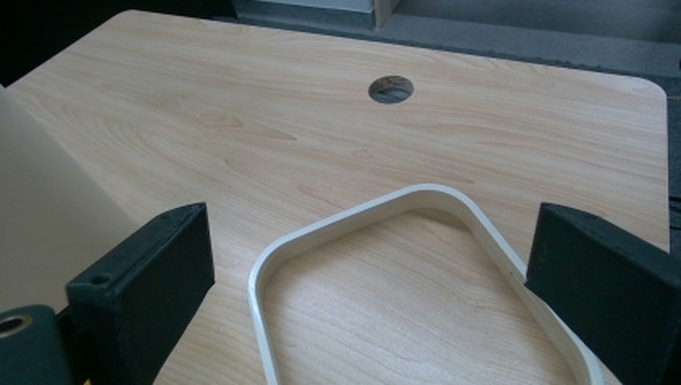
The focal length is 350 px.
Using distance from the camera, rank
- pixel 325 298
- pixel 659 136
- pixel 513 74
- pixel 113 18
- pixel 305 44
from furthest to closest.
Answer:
pixel 113 18 → pixel 305 44 → pixel 513 74 → pixel 659 136 → pixel 325 298

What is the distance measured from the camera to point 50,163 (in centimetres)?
16.5

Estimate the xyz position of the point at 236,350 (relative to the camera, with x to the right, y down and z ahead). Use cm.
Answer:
(-7.3, 11.0, 24.3)

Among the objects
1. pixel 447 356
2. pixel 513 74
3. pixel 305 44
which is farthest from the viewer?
pixel 305 44

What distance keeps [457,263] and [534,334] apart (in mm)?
65

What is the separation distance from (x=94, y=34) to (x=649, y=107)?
768 mm

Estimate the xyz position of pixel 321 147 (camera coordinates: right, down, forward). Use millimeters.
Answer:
(-18, -45, 348)

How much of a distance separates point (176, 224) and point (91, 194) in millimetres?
145

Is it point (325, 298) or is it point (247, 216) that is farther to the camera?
point (247, 216)

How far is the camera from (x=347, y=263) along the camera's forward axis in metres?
0.27

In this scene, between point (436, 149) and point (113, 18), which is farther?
point (113, 18)

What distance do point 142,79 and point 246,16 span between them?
161.2 cm

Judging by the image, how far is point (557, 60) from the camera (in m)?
1.29

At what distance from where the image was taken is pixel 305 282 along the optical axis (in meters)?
0.27

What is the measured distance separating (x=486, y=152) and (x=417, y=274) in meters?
0.14

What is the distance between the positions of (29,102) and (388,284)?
0.55 metres

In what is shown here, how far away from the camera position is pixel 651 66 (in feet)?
3.92

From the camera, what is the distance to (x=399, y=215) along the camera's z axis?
28.9cm

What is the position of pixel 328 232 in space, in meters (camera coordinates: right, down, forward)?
(-0.009, 0.031, 0.268)

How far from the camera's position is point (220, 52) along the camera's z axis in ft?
1.61

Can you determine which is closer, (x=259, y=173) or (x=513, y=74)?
(x=259, y=173)

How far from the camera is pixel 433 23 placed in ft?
5.09

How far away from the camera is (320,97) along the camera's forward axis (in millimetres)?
397
